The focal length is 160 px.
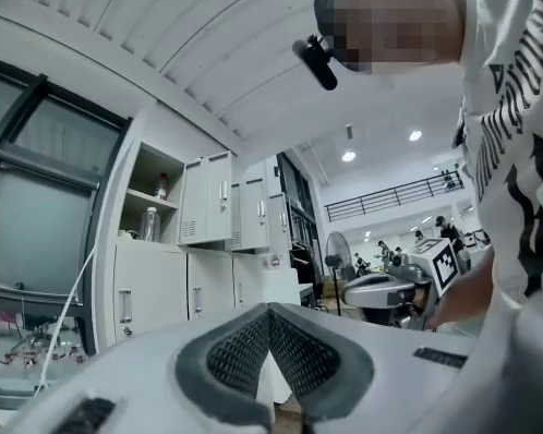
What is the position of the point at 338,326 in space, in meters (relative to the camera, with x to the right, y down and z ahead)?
(0.035, 0.056, 0.072)

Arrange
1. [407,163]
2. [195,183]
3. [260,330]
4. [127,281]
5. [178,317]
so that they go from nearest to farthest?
1. [260,330]
2. [127,281]
3. [178,317]
4. [195,183]
5. [407,163]

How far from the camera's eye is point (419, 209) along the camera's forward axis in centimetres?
508.0

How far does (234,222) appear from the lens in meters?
0.922

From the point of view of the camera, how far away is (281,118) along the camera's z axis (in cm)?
171.8

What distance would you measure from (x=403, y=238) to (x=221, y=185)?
7900 mm

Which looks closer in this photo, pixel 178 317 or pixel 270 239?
pixel 178 317

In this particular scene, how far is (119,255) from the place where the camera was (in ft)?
1.356

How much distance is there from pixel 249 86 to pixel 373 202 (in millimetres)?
6317

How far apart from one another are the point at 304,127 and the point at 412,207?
6.220 meters

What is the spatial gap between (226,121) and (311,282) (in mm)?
2590

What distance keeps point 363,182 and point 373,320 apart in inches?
282.48

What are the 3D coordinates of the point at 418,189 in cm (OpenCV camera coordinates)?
(570.3, -111.6, 516.0)

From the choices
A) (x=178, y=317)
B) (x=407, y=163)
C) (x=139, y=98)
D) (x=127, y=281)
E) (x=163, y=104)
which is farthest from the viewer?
(x=407, y=163)

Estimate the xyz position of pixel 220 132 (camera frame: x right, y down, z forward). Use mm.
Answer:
(-551, -934, 1651)

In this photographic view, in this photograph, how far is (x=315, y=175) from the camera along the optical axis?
6494 mm

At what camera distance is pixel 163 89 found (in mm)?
1046

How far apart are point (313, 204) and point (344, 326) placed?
21.188 feet

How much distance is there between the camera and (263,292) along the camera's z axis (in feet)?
3.488

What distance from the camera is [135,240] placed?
47.8 cm

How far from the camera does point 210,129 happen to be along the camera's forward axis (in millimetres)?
1548

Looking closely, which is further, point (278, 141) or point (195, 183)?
point (278, 141)

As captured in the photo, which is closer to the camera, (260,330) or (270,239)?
(260,330)
